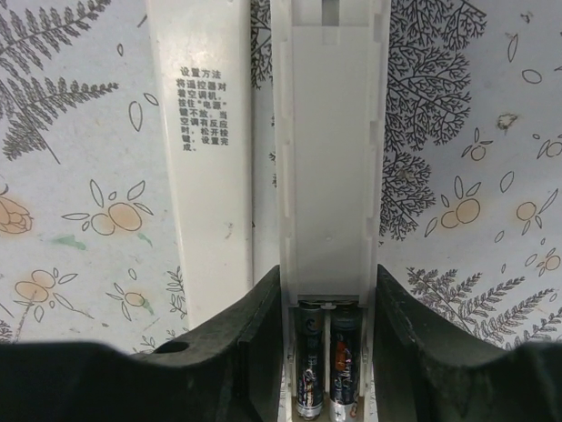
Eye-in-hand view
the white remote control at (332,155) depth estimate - 4.2 inches
